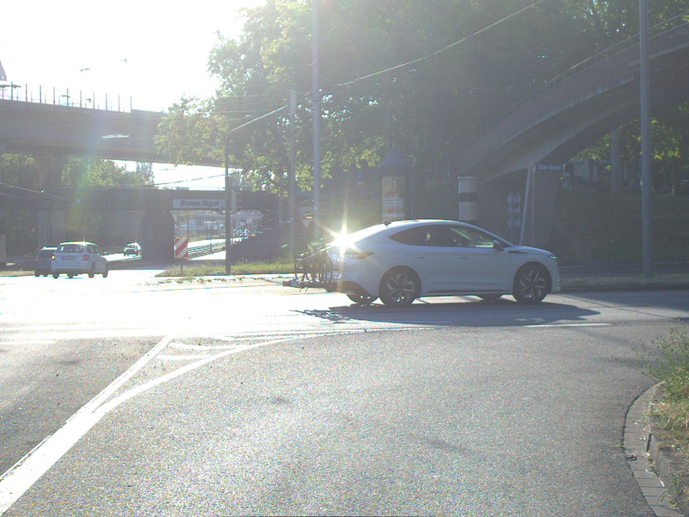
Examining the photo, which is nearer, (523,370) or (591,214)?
(523,370)

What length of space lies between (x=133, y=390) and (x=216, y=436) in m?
3.31

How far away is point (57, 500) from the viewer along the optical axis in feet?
26.9

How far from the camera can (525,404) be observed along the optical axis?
43.0ft

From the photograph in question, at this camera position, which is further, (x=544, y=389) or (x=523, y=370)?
(x=523, y=370)

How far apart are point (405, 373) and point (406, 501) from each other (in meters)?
7.31

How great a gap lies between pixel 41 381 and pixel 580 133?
168 ft

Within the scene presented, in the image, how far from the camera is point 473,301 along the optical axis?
94.6ft

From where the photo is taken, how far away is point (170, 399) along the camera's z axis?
13.0 metres

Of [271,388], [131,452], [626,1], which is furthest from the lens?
[626,1]

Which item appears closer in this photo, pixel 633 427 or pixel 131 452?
pixel 131 452

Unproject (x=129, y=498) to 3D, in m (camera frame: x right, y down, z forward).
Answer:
(-1.22, 1.35, 8.37)

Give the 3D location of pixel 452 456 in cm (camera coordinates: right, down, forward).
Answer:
(73, 133, 999)

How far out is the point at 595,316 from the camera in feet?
80.5

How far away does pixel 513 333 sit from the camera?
21064 millimetres

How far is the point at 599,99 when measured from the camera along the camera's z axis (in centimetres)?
5671

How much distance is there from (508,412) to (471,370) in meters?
3.47

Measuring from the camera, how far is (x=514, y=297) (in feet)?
91.3

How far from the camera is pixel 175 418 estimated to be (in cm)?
1178

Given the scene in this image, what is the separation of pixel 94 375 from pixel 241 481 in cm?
662

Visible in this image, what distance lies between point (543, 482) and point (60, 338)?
12.0 metres

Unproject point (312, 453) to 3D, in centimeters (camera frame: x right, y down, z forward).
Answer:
(-22, 134, 1016)

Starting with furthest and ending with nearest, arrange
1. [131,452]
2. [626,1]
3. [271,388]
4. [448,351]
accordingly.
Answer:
[626,1], [448,351], [271,388], [131,452]
